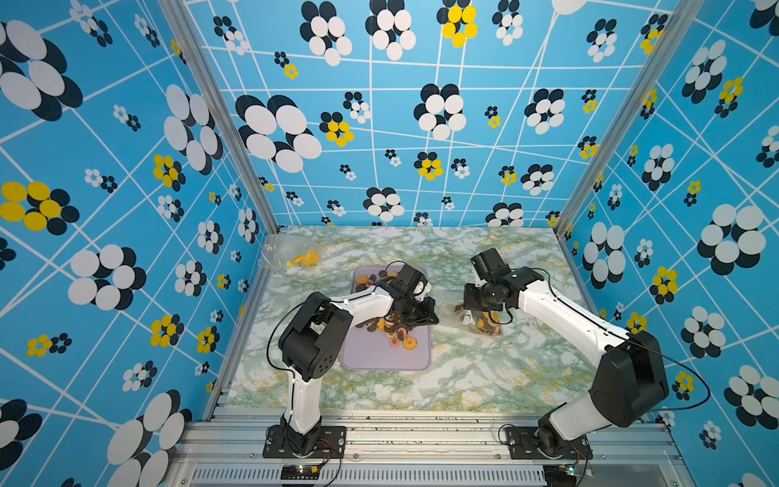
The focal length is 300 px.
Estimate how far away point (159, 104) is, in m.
0.699
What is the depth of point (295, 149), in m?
0.997
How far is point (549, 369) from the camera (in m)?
0.870
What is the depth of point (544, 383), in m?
0.844
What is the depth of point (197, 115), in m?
0.788
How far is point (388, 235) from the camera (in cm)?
121.2
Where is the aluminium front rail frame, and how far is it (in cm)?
(393, 448), 74.8 cm
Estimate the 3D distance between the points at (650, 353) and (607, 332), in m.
0.057
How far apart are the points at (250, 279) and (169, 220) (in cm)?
42.7
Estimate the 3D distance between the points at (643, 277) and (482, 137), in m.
0.628
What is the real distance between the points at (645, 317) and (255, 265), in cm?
128.3
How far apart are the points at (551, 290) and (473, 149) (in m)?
0.612
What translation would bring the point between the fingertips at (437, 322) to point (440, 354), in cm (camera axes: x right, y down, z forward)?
0.8, 9.6, -1.0
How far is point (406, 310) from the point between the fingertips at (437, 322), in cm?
15.5
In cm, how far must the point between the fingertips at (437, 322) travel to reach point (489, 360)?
18.9
